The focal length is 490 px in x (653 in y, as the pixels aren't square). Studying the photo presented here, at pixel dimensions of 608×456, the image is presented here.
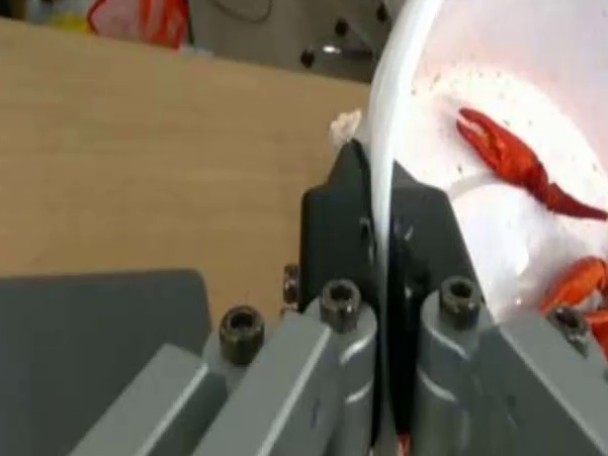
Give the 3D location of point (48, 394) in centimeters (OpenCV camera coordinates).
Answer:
(-20.4, 9.9, 40.8)

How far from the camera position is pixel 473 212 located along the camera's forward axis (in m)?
0.200

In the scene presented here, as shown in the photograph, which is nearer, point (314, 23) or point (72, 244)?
point (72, 244)

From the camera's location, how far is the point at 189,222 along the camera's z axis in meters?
0.544

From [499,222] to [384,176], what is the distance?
10.1 centimetres

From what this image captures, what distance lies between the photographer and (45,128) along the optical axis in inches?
20.57

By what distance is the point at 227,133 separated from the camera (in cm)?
63.1

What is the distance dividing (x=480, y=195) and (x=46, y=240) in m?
0.409

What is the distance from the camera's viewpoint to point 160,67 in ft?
2.095

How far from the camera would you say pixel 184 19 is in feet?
5.148

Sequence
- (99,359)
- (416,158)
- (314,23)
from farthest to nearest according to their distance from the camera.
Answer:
(314,23), (99,359), (416,158)

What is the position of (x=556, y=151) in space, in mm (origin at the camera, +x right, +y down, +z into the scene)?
(112, -26, 214)

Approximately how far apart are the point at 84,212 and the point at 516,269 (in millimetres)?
423

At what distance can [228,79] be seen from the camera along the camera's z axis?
68.3 centimetres

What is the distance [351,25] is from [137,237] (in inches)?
89.81

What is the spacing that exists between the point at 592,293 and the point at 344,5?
104.64 inches

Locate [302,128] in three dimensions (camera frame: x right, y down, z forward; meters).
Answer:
(-0.001, -0.107, 0.702)

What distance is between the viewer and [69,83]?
56.4 cm

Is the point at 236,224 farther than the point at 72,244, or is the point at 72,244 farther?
the point at 236,224

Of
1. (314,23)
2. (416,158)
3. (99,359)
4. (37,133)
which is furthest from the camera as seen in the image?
(314,23)

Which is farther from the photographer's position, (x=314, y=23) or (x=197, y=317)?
(x=314, y=23)

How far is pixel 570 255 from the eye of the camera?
0.680 feet

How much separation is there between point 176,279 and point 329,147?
286 mm
